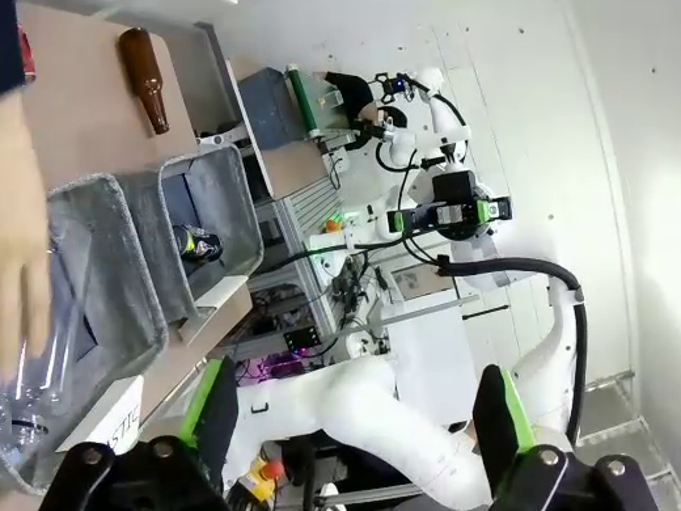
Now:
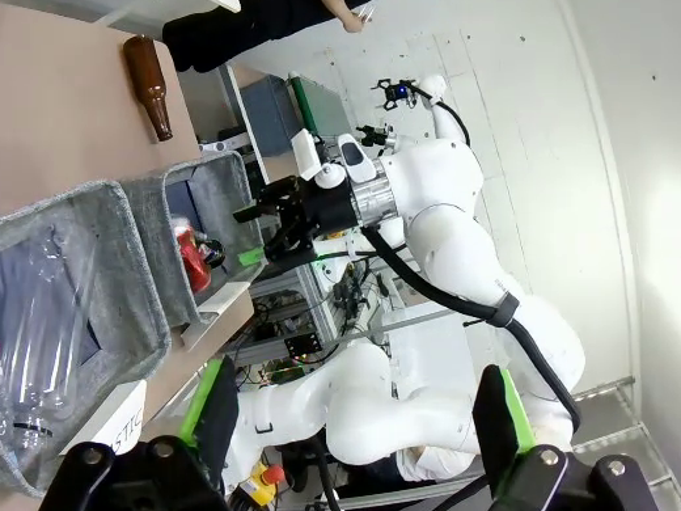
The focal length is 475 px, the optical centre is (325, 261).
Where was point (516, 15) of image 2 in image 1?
[515, 8]
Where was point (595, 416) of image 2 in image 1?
[594, 408]
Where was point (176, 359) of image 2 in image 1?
[173, 354]
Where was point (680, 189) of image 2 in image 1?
[679, 183]
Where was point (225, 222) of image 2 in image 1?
[223, 215]
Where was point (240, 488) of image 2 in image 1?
[239, 483]
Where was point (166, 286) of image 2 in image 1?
[163, 280]
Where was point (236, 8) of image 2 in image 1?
[233, 1]
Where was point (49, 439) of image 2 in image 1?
[45, 436]
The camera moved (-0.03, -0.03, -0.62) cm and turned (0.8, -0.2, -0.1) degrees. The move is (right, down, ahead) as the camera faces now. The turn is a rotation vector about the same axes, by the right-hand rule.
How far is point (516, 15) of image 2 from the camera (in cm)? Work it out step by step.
Match in image 1: (515, 8)
Lens distortion: too large to triangulate
Depth ≈ 275.6 cm
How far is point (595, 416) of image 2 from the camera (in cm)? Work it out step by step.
Match in image 1: (594, 408)
Lens distortion: too large to triangulate
Depth ≈ 337.2 cm
